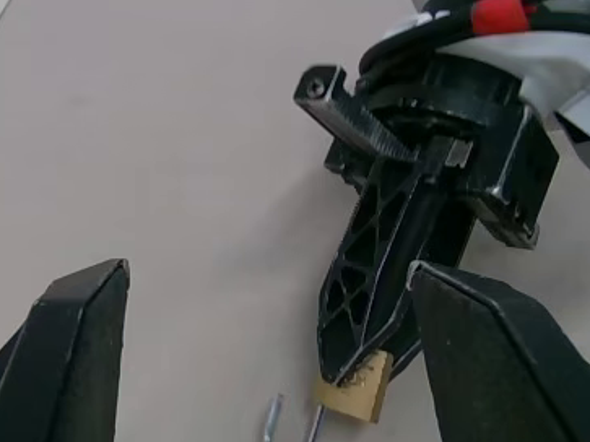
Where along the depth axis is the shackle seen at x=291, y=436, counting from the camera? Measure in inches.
7.3 in.
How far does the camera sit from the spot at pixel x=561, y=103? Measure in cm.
18.6 cm.
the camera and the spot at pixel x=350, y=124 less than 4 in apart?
No.
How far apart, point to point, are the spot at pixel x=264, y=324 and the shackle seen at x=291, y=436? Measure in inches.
1.5 in.
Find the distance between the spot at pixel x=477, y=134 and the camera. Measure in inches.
7.4 in.
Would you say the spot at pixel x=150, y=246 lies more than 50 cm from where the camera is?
No.
